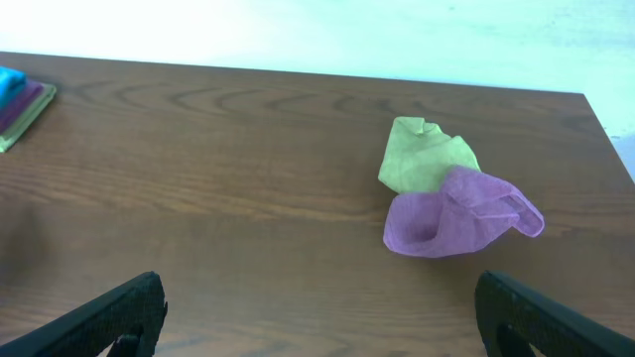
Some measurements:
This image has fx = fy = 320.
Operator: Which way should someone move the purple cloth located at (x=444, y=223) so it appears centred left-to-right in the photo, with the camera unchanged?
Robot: Left
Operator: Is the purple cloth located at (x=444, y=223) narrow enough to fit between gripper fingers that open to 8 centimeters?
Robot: No
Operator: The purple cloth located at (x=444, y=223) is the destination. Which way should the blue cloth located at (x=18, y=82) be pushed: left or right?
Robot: Right
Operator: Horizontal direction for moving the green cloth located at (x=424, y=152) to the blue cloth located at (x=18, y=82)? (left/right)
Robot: Left
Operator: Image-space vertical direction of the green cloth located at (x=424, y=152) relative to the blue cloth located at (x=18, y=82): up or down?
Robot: Down
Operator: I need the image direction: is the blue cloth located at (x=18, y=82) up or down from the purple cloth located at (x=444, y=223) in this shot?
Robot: Up
